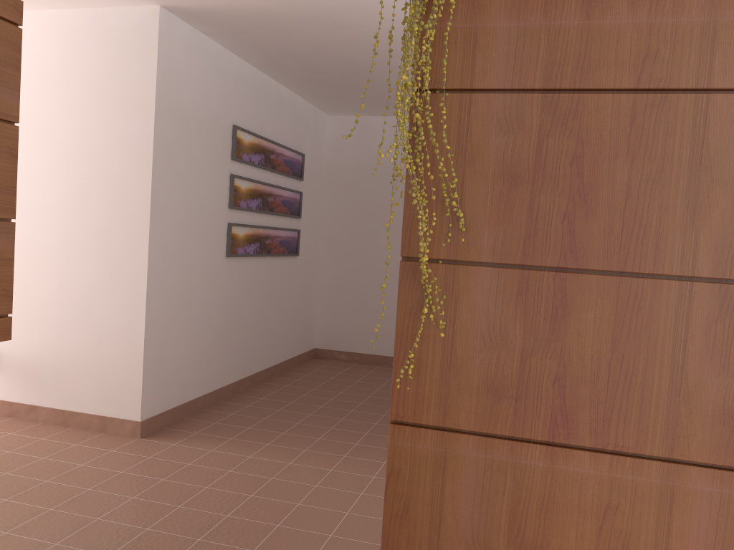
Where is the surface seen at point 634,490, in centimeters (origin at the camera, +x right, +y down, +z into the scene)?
(59, 48, 141)

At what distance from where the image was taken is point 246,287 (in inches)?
195

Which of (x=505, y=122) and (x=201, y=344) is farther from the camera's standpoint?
(x=201, y=344)

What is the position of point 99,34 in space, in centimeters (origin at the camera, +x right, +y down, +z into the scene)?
(-156, -140, 371)

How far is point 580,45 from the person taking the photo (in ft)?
4.62

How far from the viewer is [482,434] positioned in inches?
59.6

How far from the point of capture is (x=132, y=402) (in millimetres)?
3736

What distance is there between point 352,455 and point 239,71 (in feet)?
9.18

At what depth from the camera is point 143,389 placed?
12.3 feet

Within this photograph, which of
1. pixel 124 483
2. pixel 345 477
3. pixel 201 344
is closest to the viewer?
pixel 124 483

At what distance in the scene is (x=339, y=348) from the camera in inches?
258

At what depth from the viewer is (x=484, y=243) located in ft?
4.85

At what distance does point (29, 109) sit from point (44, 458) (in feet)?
6.78

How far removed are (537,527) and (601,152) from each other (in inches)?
34.1

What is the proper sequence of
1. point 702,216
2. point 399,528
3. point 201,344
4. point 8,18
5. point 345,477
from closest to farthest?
point 702,216 → point 399,528 → point 8,18 → point 345,477 → point 201,344

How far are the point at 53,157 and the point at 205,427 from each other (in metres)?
1.89

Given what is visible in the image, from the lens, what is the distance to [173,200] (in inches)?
153

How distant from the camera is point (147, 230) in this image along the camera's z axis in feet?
12.1

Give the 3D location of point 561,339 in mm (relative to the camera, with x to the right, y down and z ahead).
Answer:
(441, 147, 1441)

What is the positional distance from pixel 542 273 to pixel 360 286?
504cm

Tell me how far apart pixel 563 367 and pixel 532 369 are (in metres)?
0.07

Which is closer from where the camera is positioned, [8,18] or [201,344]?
[8,18]

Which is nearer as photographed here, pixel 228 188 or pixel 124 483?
pixel 124 483
